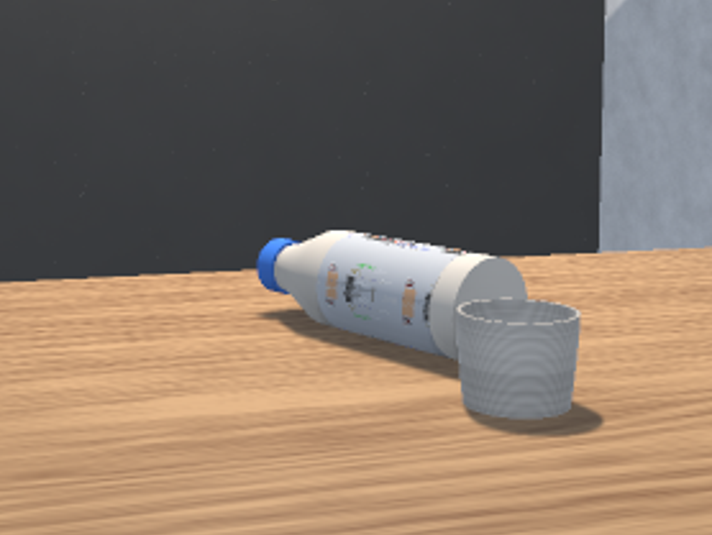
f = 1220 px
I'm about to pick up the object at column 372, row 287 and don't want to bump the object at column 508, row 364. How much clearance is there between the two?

1 inch

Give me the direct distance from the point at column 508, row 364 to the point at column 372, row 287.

5 inches

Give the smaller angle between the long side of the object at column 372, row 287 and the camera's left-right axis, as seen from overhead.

49°

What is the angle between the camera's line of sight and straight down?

80°

